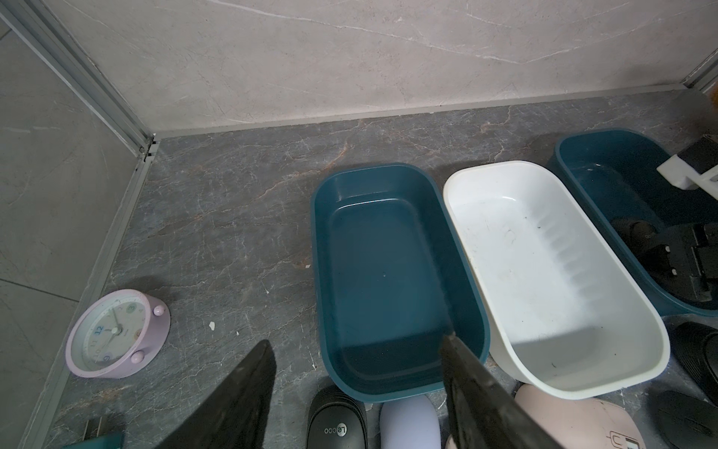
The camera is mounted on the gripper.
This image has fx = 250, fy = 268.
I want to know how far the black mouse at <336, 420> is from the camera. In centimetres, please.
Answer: approx. 23.6 cm
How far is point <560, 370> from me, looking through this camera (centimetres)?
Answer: approx. 27.6 cm
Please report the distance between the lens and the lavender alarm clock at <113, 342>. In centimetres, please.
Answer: approx. 27.7 cm
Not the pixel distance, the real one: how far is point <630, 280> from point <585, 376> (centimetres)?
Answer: approx. 10.5 cm
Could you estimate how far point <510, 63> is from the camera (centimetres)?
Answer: approx. 48.5 cm
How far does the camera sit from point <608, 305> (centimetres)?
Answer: approx. 28.3 cm
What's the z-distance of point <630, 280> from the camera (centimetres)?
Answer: approx. 26.2 cm
